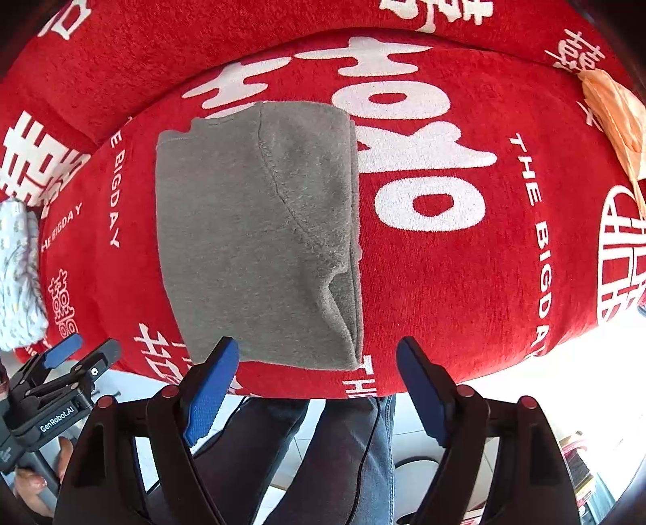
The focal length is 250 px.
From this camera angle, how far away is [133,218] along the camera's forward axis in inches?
11.66

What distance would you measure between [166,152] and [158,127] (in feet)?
0.435

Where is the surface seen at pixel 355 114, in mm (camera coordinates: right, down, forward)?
(43, -176, 229)

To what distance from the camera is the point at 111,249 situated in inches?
12.45

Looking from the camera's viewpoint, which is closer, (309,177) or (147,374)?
(309,177)

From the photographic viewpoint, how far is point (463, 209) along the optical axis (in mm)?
216

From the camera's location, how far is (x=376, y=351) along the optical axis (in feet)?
0.834

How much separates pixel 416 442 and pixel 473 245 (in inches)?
36.68

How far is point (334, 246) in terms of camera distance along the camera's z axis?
198 mm

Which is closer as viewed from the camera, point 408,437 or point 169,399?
point 169,399

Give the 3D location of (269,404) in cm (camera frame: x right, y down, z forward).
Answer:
(-8.7, 23.7, 41.0)

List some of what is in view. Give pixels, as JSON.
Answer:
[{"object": "orange cloth", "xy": [617, 117]}]

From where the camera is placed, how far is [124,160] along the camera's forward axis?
0.306m

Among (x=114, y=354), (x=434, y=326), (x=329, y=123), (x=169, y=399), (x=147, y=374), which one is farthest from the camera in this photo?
(x=147, y=374)

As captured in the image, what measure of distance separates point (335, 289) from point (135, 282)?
0.995 feet

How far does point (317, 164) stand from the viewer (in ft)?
0.644

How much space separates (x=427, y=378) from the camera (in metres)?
0.080

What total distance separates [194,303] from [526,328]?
1.284 ft
